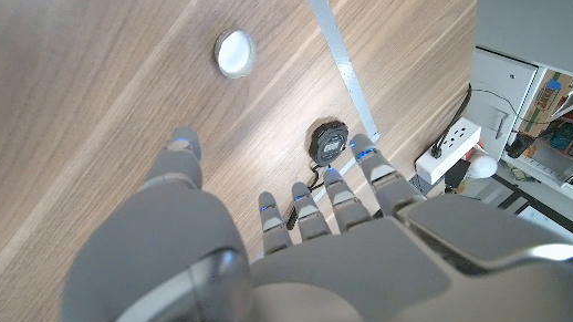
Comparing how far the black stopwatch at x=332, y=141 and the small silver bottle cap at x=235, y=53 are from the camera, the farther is the black stopwatch.
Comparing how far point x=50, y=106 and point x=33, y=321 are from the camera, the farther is point x=33, y=321.
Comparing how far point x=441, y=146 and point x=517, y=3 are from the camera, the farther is point x=517, y=3.
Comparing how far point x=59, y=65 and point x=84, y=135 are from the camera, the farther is point x=84, y=135.
